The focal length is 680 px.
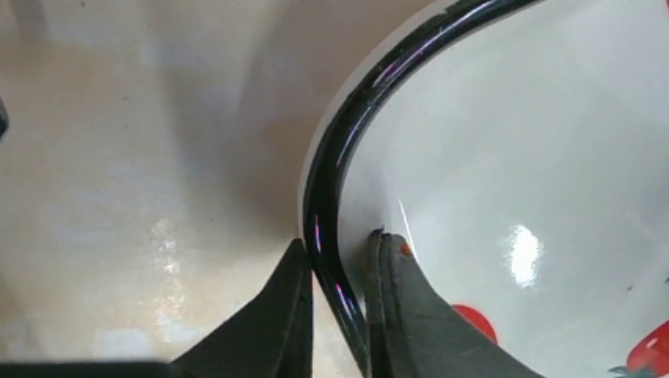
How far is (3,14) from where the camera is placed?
102 mm

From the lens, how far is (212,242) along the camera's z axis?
0.481 ft

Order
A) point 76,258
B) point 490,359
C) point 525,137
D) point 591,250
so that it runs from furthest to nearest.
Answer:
1. point 591,250
2. point 525,137
3. point 76,258
4. point 490,359

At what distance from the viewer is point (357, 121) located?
0.434 ft

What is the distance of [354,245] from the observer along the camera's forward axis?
0.509 feet

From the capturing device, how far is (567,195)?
17.7 cm

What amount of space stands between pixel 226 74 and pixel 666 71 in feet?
0.349

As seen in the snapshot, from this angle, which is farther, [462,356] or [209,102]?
[209,102]

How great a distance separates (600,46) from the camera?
14.7 centimetres

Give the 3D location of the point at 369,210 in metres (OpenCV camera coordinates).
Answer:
(0.008, 0.005, 0.153)

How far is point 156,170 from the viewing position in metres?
0.130

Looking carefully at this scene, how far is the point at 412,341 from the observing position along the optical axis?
0.308ft

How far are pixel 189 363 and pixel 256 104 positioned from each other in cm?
5.8

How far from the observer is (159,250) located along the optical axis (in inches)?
5.62

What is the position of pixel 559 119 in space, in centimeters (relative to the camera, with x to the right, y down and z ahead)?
(5.3, -1.6, 15.8)

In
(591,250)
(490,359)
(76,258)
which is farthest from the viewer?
(591,250)

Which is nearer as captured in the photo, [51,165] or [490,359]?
[490,359]

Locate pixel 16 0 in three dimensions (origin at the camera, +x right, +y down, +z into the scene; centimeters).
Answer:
(-4.8, -2.8, 10.2)

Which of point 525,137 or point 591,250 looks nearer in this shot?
point 525,137

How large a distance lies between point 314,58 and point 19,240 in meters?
0.066

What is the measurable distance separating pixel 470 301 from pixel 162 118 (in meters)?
0.108

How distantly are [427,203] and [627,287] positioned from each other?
9.8cm
